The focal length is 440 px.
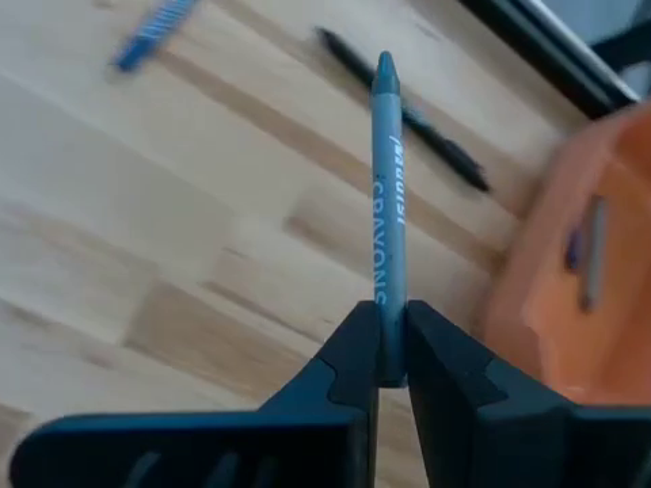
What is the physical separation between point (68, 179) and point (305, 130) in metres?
0.123

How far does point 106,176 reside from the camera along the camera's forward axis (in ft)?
0.735

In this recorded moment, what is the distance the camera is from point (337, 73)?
0.844 ft

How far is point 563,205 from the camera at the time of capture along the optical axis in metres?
0.269

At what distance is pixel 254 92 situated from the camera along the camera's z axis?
24.4cm

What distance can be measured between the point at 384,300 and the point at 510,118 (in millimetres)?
251

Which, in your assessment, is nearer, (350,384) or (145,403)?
(350,384)

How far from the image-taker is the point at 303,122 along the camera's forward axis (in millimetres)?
252

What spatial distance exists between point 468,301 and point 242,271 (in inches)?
5.95

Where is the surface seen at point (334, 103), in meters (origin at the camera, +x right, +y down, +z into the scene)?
(0.006, -0.082, 0.257)

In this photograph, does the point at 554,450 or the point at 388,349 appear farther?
the point at 388,349

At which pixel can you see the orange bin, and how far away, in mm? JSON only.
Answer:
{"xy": [617, 258], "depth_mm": 328}

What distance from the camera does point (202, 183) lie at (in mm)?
238

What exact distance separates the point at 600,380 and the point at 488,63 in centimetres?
25.4

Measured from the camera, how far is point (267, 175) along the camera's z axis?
0.247m

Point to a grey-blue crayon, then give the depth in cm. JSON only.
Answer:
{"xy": [385, 190], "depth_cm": 9.8}

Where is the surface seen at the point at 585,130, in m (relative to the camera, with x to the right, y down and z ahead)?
(0.188, -0.082, 0.305)

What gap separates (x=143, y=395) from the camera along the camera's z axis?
23.2 centimetres

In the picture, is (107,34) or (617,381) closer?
(107,34)
